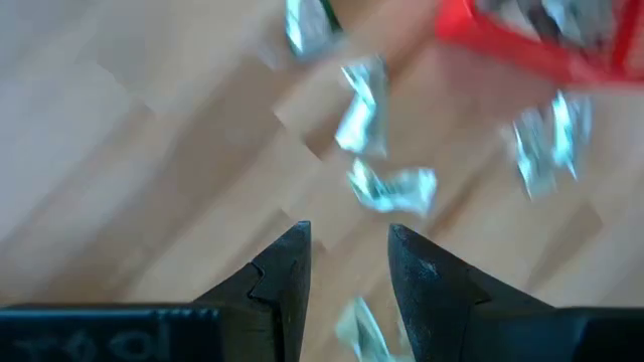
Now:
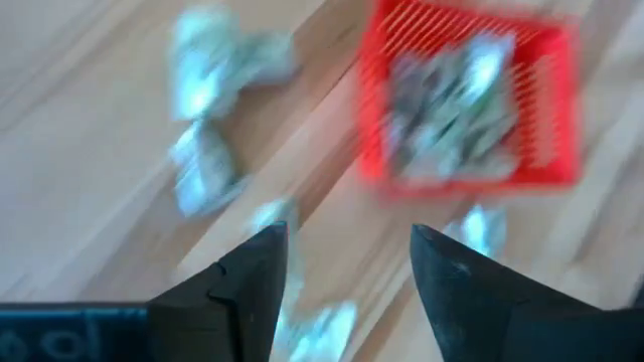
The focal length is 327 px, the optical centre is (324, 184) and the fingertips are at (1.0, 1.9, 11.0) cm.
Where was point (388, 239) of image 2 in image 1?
[470, 122]
